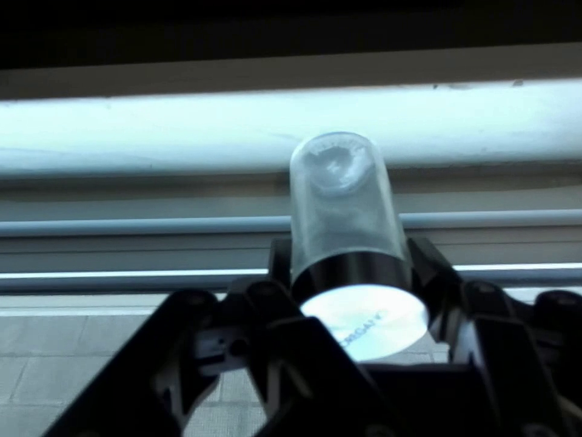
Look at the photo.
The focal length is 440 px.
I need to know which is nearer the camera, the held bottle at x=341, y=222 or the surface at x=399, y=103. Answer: The held bottle at x=341, y=222
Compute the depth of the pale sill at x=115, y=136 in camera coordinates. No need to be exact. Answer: 247 millimeters
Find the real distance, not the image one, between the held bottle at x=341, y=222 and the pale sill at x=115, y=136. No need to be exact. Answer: 154 millimeters
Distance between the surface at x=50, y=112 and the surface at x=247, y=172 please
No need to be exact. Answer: 113 millimeters
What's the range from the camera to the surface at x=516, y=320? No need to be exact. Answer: 106 millimeters
